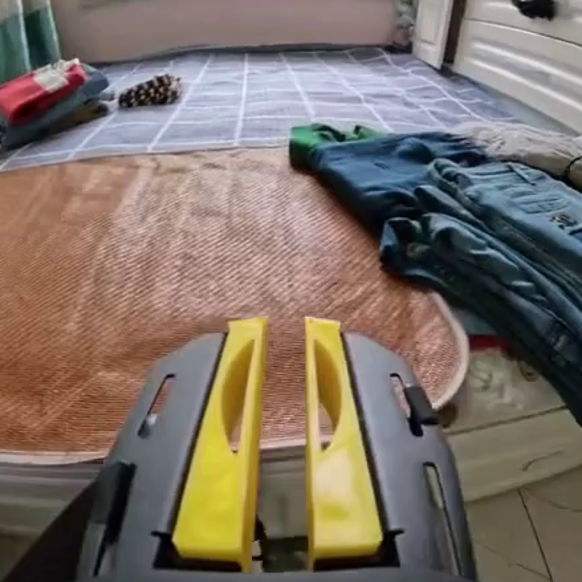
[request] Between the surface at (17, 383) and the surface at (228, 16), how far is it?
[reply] approx. 297.1 cm
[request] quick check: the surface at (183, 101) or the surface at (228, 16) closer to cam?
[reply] the surface at (183, 101)
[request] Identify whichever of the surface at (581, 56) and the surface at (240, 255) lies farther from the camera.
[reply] the surface at (581, 56)
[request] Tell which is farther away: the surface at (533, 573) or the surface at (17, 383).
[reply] the surface at (533, 573)
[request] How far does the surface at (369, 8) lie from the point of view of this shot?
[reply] approx. 246.1 cm
